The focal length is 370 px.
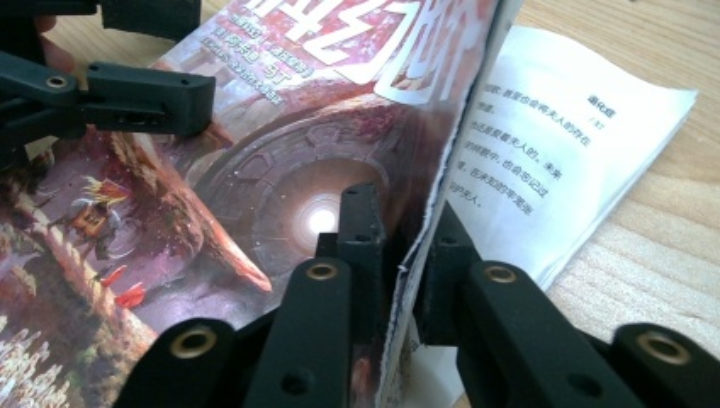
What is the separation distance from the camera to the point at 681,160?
0.12m

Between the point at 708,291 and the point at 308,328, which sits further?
the point at 708,291

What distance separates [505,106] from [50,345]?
0.607ft

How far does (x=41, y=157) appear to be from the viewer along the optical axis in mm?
158

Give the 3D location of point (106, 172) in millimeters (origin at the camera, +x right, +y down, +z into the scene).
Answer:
(-105, -13, 152)

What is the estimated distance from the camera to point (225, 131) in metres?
0.15

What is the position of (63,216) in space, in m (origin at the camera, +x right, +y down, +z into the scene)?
(-0.118, 0.005, 0.146)

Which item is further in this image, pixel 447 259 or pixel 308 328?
pixel 447 259

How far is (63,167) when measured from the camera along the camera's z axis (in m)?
0.15

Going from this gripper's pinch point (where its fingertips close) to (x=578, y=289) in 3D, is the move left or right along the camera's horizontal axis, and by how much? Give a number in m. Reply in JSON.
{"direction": "right", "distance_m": 0.059}

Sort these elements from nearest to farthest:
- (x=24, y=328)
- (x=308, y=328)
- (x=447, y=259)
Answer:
(x=308, y=328) < (x=447, y=259) < (x=24, y=328)

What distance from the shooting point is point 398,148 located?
0.14 m

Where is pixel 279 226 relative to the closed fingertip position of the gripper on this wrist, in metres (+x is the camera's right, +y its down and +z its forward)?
(-0.038, 0.002, 0.023)

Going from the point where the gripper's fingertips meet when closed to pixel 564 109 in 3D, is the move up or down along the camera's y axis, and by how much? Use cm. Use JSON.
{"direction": "up", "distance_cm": 4.2}

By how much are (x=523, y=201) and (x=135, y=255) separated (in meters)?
0.14

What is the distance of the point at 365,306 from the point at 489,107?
10.0cm

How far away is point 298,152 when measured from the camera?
14.7 cm

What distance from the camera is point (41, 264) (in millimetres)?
139

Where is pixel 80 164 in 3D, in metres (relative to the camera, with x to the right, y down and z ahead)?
(-0.118, -0.017, 0.155)

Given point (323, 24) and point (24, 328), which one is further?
point (323, 24)

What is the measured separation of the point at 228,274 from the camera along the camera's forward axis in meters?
0.13

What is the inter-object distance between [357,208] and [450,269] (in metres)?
0.03

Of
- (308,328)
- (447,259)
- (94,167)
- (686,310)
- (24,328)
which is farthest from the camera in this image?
(94,167)

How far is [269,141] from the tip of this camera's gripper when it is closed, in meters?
0.07

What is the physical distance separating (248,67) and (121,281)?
103 mm

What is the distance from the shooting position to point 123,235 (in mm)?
141

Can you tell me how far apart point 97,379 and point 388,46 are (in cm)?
16.5
